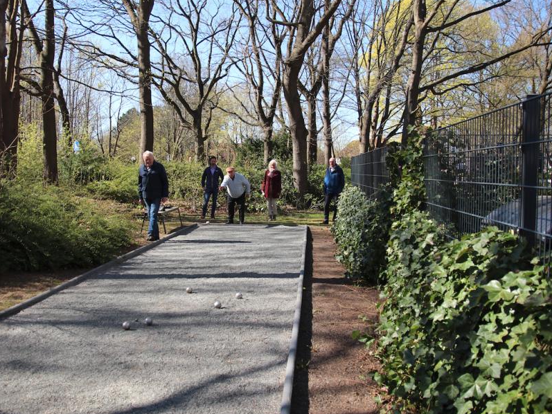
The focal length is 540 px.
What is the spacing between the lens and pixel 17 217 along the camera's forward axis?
340 inches

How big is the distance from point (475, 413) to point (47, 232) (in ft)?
25.4

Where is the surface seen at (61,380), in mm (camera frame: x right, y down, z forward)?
(-1744, 1415, 4307)

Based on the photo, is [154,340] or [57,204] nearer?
[154,340]

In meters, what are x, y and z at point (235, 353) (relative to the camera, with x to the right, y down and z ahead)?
(-0.39, 1.37, 5.05)

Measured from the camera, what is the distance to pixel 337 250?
34.9 ft

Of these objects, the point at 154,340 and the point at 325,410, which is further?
the point at 154,340

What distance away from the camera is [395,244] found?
5.41m

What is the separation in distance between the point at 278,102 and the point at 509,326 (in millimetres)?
31899

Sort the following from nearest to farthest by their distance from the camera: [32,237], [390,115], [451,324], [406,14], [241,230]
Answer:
1. [451,324]
2. [32,237]
3. [241,230]
4. [406,14]
5. [390,115]

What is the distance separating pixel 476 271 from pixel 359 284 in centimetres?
526

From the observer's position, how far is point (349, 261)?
845cm

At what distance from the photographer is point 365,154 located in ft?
36.9

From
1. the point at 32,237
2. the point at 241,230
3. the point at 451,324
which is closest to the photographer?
the point at 451,324

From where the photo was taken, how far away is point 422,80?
2907 cm

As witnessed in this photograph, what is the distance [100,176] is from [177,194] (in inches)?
133

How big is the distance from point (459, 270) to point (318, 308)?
3.69 meters

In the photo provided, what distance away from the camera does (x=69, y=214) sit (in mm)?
9865

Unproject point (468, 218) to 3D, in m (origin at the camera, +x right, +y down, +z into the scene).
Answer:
(1.51, 0.09, 4.34)

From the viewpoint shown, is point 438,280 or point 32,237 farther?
point 32,237

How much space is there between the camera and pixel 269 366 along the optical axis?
4.73 meters

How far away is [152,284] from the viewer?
7920mm

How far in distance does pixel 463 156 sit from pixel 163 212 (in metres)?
10.5
